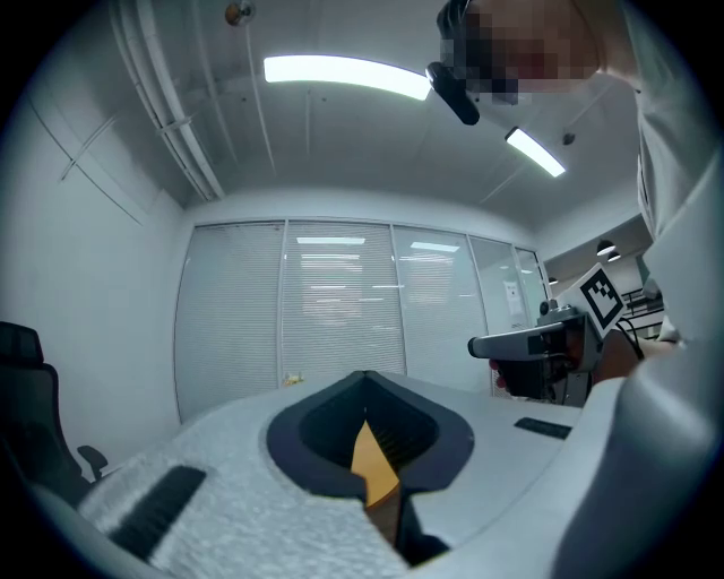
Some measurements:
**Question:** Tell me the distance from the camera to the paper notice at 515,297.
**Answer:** 6.3 feet

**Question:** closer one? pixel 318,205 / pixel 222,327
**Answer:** Pixel 222,327

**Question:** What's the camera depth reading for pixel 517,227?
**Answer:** 7.6 feet

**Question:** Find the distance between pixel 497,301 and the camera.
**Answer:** 6.0 feet

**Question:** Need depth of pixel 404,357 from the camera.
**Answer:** 4.8 feet

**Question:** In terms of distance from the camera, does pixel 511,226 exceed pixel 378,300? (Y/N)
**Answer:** Y

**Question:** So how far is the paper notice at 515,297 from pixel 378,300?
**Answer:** 6.6 feet

